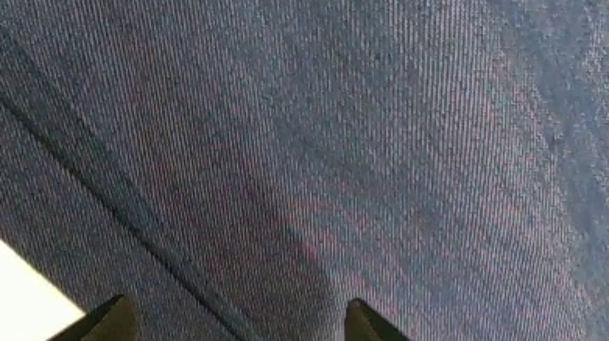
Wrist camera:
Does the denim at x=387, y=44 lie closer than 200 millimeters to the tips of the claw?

yes

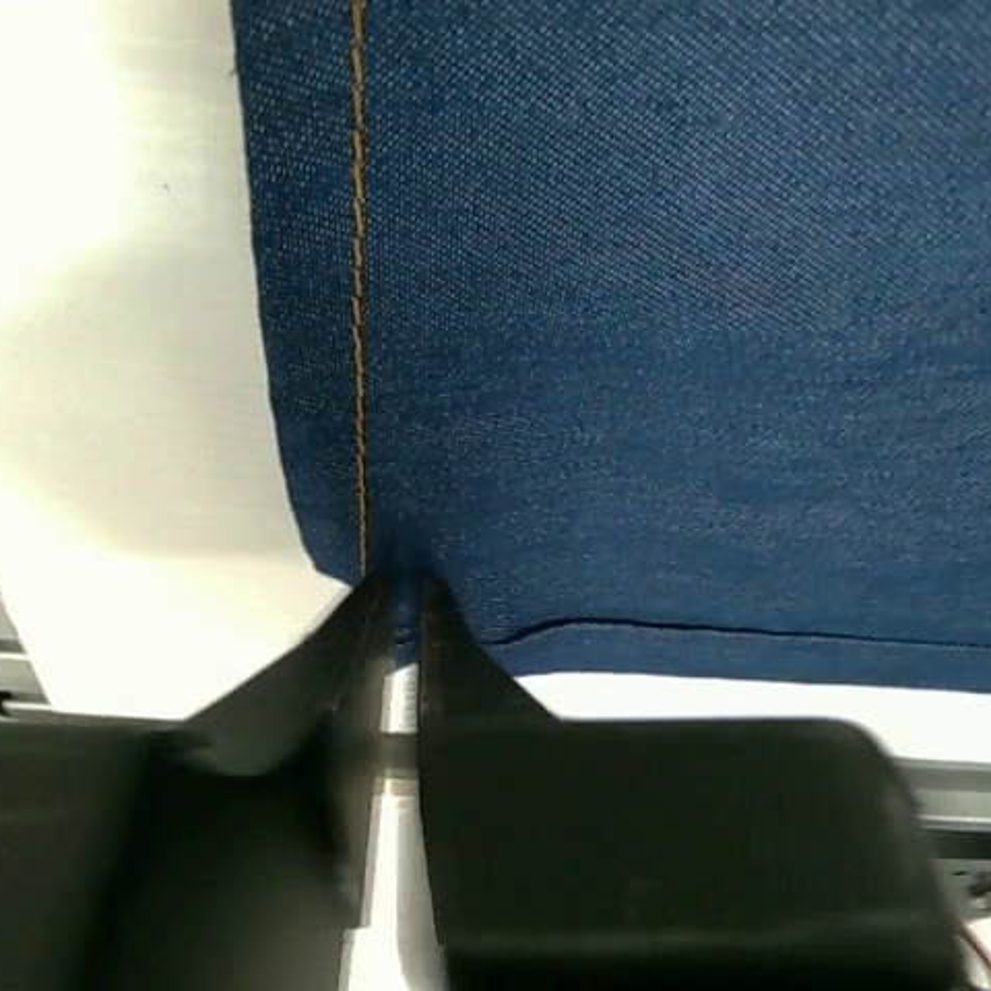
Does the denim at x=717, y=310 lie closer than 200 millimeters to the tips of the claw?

yes

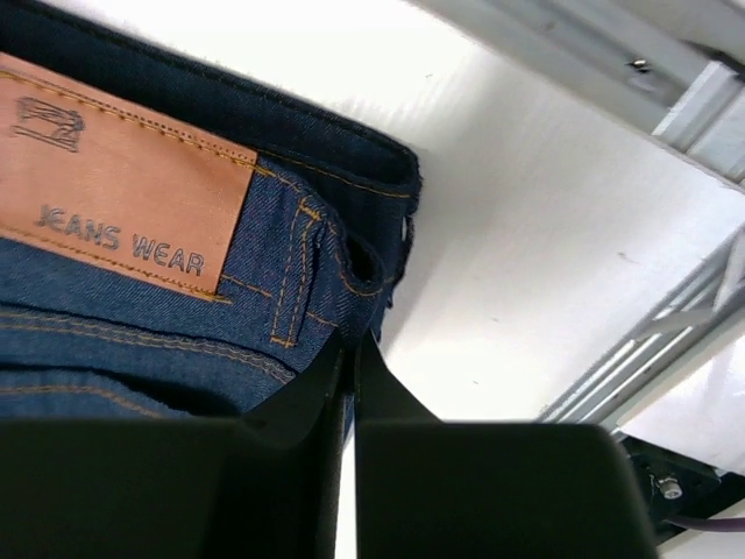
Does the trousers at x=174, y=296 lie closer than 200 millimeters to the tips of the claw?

yes

